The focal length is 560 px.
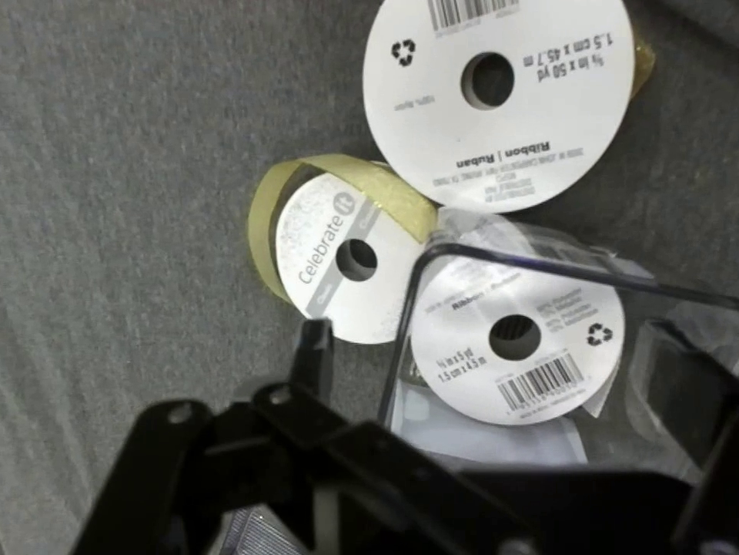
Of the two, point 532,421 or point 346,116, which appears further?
point 346,116

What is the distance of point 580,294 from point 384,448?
15.1 centimetres

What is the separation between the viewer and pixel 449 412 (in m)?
0.245

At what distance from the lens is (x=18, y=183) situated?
0.362 meters

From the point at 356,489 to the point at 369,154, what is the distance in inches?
8.08

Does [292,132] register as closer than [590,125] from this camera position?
No

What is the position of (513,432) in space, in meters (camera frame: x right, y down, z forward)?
(0.061, 0.066, 0.239)

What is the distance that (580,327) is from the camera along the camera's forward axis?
222mm

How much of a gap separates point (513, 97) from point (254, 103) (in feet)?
0.435

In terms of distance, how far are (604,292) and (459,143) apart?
82mm

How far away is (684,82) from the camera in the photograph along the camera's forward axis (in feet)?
0.694

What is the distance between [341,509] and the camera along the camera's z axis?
97 millimetres

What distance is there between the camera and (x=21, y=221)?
1.224 feet

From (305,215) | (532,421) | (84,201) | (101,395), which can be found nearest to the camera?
(532,421)

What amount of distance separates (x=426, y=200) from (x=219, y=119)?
0.123 m

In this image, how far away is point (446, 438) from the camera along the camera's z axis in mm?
230

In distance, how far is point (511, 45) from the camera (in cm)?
20.9

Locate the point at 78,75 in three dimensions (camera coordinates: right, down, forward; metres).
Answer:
(-0.161, -0.112, 0.317)

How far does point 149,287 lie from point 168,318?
0.075 ft

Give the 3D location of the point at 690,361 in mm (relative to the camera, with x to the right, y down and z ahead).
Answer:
(76, 20, 132)

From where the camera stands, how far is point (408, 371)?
0.248m

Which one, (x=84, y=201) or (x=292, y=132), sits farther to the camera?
(x=84, y=201)

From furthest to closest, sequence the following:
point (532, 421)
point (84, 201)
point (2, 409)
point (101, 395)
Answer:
point (2, 409) > point (101, 395) > point (84, 201) > point (532, 421)
